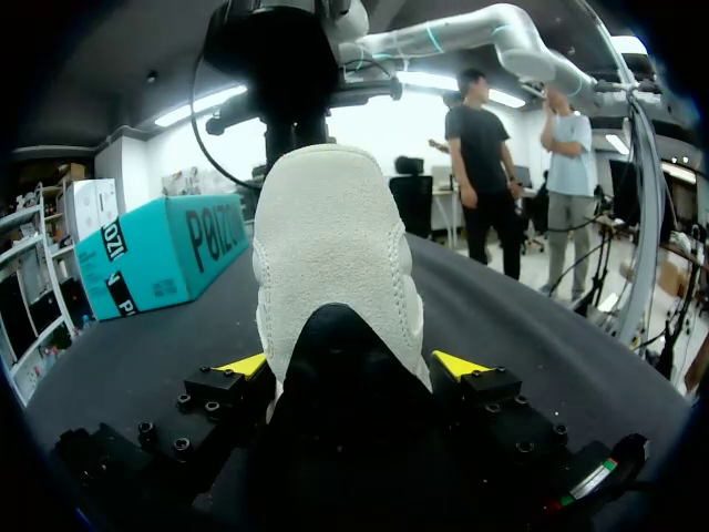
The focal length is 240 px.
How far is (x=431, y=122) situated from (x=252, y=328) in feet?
12.451

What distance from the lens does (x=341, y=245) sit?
0.252ft

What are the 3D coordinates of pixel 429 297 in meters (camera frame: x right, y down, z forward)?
(0.072, 0.025, 0.217)

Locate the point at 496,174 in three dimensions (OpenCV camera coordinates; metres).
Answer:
(0.767, -0.526, 1.018)

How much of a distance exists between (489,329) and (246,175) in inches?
126.75

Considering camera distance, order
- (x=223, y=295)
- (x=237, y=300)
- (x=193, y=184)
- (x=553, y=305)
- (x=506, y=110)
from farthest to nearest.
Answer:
(x=506, y=110) → (x=193, y=184) → (x=223, y=295) → (x=237, y=300) → (x=553, y=305)

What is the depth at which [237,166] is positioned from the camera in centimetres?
261.5

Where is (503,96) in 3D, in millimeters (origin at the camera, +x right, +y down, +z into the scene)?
(2589, -3049, 2581)

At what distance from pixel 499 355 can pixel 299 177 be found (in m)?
0.153

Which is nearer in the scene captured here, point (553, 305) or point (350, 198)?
point (350, 198)

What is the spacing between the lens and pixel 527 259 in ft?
7.113

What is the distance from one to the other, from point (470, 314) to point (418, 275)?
10.2 centimetres

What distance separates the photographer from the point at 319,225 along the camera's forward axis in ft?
0.255

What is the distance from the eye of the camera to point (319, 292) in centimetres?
7.5

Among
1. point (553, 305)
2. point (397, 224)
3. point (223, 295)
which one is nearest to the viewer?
point (397, 224)

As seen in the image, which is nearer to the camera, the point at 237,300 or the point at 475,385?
the point at 475,385

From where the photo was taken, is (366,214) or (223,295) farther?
(223,295)

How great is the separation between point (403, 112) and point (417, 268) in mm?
3484

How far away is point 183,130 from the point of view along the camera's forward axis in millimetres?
2296

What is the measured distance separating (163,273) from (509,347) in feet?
1.334

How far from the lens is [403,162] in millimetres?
1891

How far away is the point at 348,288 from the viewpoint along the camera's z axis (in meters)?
0.075

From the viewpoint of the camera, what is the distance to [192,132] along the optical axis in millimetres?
2346
